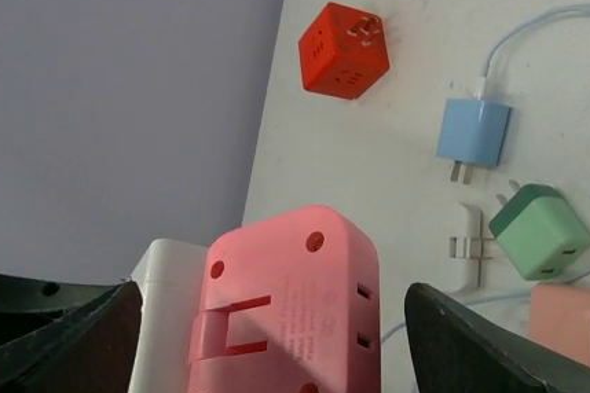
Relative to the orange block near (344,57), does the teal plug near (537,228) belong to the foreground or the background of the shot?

The foreground

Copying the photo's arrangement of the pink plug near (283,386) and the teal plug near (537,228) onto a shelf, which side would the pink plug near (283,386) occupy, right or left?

Left

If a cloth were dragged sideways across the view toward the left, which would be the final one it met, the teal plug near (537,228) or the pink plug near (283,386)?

The pink plug

